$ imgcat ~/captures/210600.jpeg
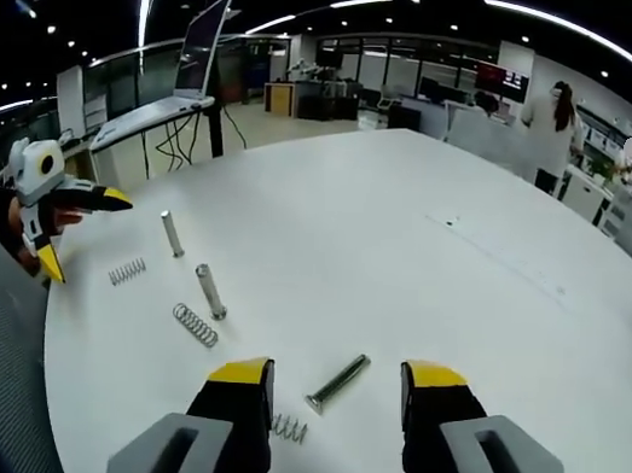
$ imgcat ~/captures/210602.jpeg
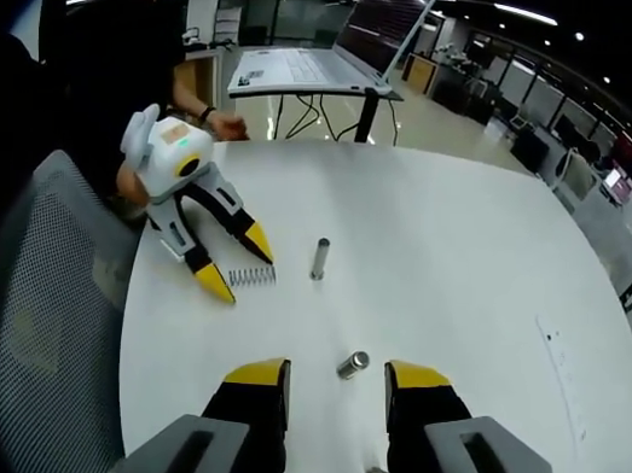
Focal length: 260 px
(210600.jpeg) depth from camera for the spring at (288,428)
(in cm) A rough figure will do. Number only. 14
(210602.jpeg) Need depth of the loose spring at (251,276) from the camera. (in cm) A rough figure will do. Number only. 28
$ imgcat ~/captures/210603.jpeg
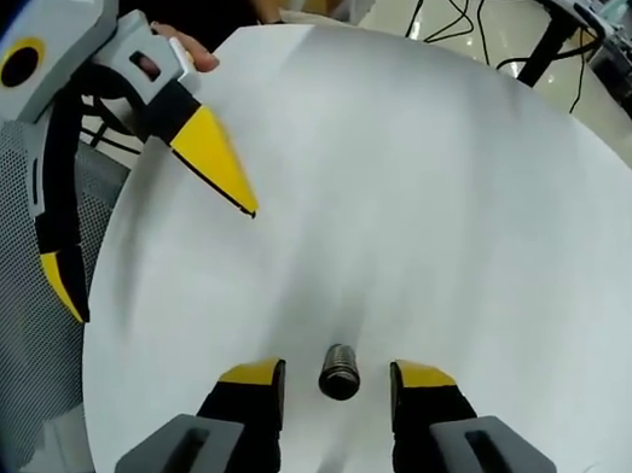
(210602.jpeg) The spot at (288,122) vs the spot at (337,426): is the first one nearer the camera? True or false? False.
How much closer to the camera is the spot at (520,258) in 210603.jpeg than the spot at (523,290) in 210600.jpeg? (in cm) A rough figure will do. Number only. 11
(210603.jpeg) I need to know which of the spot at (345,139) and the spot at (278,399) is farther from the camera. spot at (345,139)
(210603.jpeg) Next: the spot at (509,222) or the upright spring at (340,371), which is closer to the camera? upright spring at (340,371)
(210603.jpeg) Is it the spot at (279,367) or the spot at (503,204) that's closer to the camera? spot at (279,367)
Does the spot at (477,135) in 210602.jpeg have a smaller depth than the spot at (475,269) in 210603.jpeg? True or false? False.
